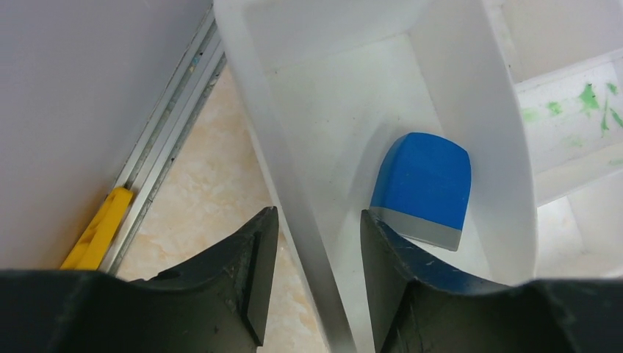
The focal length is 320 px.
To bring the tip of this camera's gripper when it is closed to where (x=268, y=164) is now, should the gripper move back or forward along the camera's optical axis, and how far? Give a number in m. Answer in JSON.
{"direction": "back", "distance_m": 0.042}

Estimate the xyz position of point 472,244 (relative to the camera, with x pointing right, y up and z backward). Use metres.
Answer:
(0.084, -0.037, -0.170)

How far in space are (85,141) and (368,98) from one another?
276 millimetres

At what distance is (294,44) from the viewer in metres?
0.14

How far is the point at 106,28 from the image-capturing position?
252mm

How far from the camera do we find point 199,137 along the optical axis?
0.36m

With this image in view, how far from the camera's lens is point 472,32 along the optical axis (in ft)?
0.43

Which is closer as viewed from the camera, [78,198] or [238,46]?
[238,46]

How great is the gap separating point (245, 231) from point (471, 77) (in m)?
0.12

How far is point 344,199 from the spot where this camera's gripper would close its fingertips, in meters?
0.02

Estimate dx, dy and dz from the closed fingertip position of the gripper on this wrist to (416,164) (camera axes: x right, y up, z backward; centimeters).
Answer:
(4.7, 2.5, 0.0)

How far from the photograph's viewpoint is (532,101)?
0.585 feet

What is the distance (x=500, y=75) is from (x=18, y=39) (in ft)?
0.86

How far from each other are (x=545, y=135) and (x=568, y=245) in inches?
2.51

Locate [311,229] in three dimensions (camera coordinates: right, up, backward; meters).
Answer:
(-0.002, -0.018, -0.108)

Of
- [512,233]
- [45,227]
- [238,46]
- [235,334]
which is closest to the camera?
[235,334]

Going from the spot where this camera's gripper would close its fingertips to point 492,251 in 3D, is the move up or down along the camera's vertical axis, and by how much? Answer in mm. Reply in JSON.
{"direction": "down", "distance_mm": 20}

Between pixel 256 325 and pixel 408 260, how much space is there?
49 millimetres

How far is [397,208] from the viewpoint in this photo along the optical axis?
146 mm

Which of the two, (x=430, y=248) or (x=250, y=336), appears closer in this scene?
(x=250, y=336)

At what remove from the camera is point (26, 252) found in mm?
288

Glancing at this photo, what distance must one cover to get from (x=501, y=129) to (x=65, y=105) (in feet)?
0.99

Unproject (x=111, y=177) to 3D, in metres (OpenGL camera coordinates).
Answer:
(-0.242, -0.001, -0.370)

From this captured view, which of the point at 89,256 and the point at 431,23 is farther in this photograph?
the point at 89,256

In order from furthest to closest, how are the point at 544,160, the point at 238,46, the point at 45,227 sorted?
the point at 45,227, the point at 544,160, the point at 238,46

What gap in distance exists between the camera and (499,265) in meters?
0.16

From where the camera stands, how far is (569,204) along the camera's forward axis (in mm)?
180
